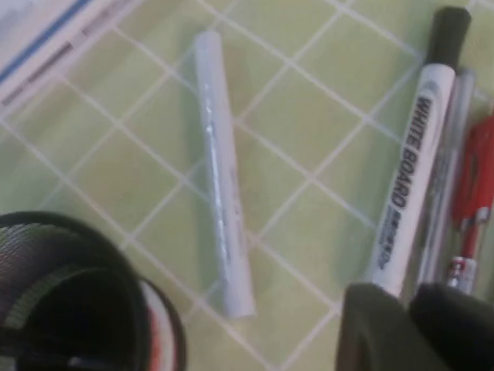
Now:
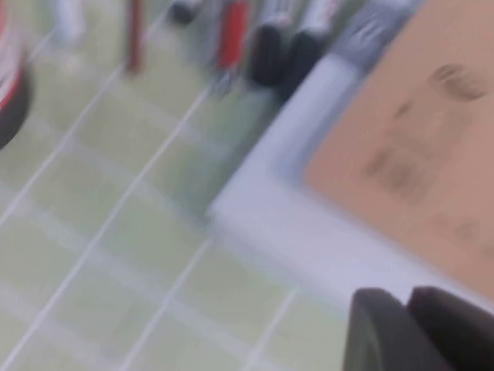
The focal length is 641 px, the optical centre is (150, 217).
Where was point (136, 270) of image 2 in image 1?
out of view
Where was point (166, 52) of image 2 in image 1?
hidden
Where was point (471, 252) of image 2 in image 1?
out of view
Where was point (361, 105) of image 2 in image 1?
out of view
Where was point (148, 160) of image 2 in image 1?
out of view
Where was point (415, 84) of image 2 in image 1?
out of view
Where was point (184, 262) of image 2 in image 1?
out of view
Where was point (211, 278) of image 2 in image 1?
out of view
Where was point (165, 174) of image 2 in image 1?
out of view
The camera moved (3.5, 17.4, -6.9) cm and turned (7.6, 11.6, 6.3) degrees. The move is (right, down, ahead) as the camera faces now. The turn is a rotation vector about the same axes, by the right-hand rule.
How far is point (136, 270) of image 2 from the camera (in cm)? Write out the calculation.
In image 1: out of view, so can't triangulate
Depth ≈ 31.5 cm
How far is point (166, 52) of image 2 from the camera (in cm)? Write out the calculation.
In image 1: hidden, so can't triangulate
Depth ≈ 35.8 cm
